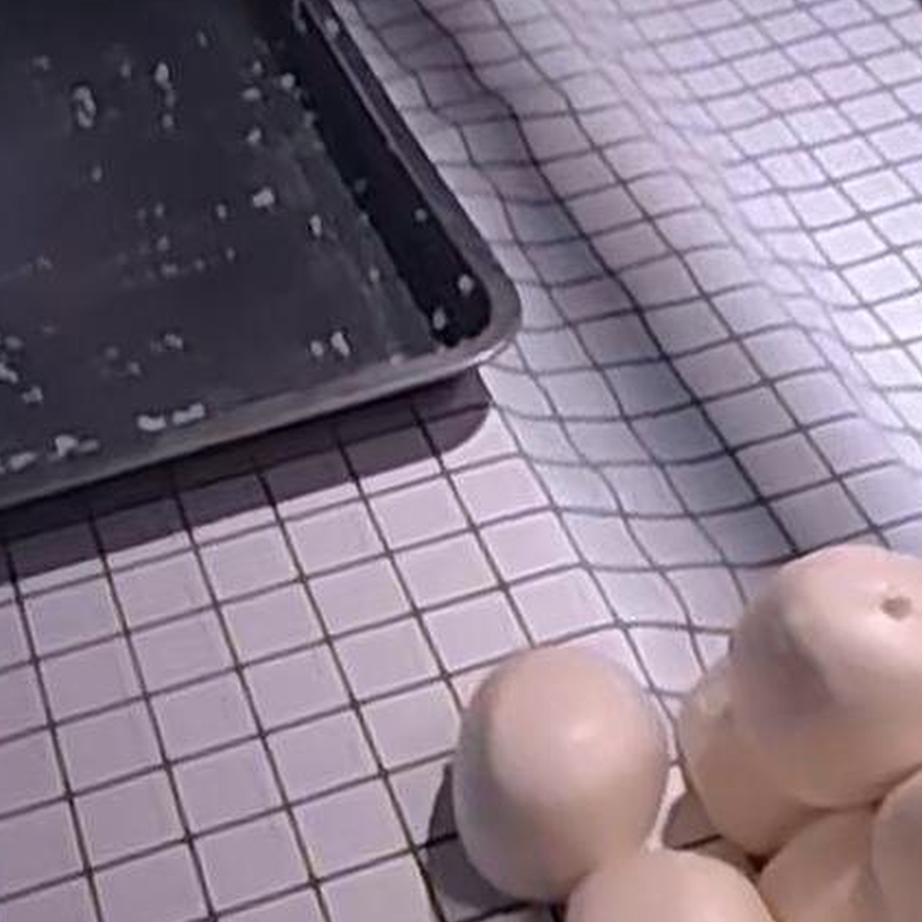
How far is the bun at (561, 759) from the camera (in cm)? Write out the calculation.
Edges: (561, 643), (561, 903)
Actual span ≈ 9.9 cm
Span in pixels = 903 - 643 = 260 px
Focal length ≈ 1720 px
Distance from the camera = focal length × actual span / span in pixels = 1720 × 9.9 / 260 = 65.5 cm
